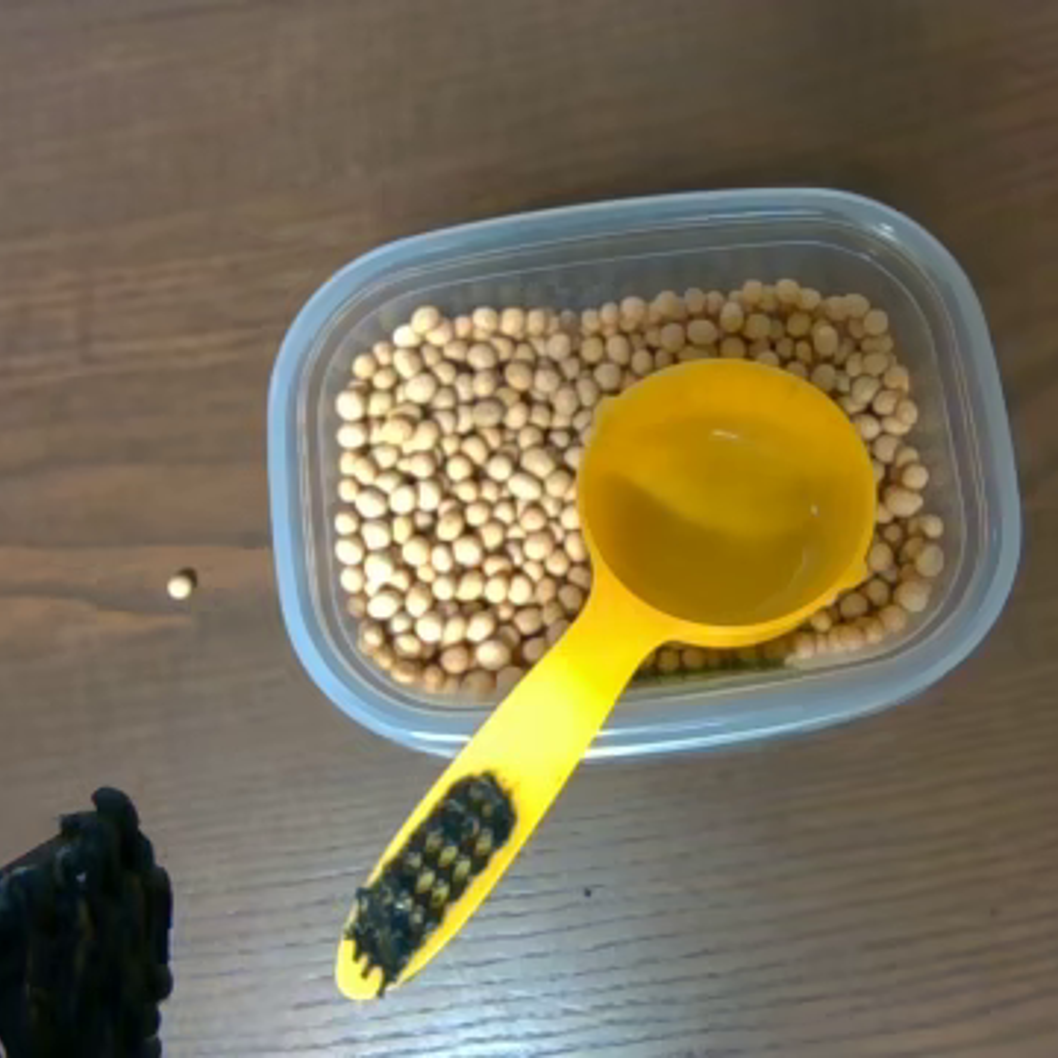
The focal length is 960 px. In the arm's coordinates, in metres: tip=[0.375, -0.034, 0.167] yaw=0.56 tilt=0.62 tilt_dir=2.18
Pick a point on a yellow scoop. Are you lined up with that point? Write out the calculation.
Yellow scoop: at (703, 512)
Where the gripper would land if lowered straight down: (628, 770)
Gap right in the image ≈ 0.018 m
Gap up in the image ≈ 0.061 m
Image right, in the arm's axes = (cos(yaw), sin(yaw)) = (cos(0.56), sin(0.56)) = (0.847, 0.531)
Image up, in the arm's axes = (-sin(yaw), cos(yaw)) = (-0.531, 0.847)
Move = gap right × image right + gap up × image up = 0.018 × (0.847, 0.531) + 0.061 × (-0.531, 0.847) = (-0.017, 0.061) m
New position = tip + move = (0.375, -0.034) + (-0.017, 0.061) = (0.358, 0.027) m
Length of the move = √((-0.017)² + 0.061²) = 0.063 m
Lined up (within 0.02 m)? 0.063 ≥ 0.02, so no
